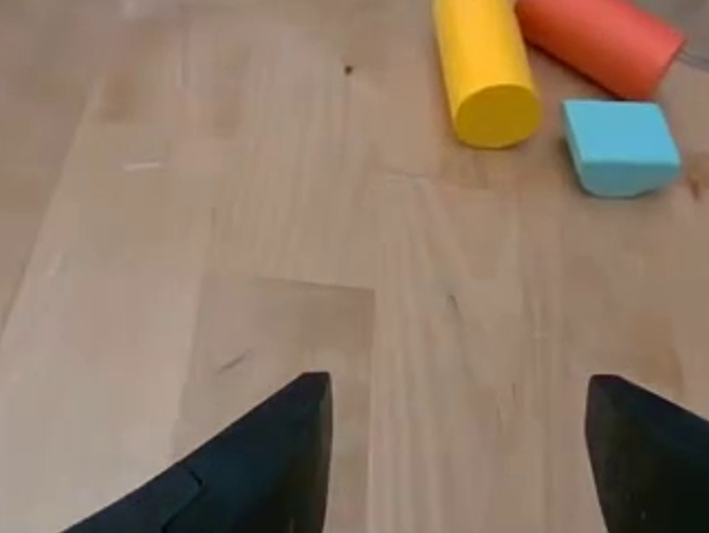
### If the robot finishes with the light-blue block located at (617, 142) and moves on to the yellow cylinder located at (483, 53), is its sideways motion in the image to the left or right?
left

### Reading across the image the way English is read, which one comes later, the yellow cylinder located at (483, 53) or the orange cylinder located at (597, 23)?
the orange cylinder

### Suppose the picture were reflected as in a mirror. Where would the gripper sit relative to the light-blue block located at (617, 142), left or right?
right

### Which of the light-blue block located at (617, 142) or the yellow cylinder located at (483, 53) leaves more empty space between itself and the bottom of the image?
the yellow cylinder

